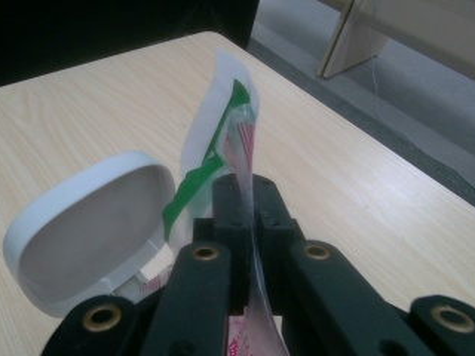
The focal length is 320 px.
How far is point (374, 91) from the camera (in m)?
1.78
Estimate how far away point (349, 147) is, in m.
0.42
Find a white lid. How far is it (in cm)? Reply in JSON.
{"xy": [82, 239], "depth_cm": 12.9}
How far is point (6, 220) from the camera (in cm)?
29.7
